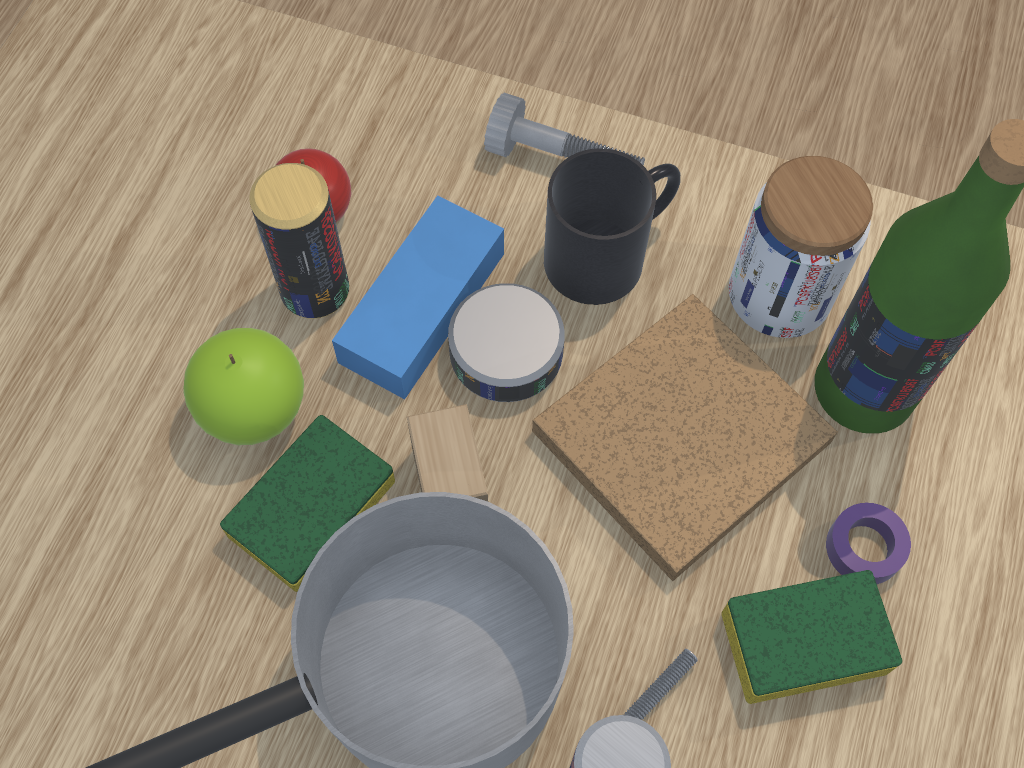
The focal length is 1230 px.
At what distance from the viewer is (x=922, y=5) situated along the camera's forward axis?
74.09 inches

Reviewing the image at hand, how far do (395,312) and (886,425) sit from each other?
0.364 m

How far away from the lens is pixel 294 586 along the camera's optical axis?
83.2 cm

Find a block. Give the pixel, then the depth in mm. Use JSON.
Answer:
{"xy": [447, 452], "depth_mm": 823}

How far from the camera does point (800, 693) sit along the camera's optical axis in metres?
0.818

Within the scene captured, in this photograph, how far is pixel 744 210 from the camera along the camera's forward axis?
98.2 cm

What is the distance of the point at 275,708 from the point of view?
28.26 inches

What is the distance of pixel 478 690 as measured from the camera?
0.815 meters

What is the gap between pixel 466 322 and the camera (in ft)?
2.945

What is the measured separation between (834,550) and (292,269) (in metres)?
0.424

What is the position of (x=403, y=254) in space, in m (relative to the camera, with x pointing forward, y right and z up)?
(0.920, -0.081, 0.097)

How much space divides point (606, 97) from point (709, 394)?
3.312 ft

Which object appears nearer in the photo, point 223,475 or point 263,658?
point 263,658

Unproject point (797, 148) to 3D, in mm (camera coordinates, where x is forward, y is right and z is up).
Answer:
(1767, 409, 337)

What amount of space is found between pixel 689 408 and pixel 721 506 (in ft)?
0.250

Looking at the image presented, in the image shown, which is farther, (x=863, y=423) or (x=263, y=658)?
(x=863, y=423)

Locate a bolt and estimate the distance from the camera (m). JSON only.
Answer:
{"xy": [530, 132], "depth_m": 0.974}

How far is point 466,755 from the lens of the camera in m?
0.798
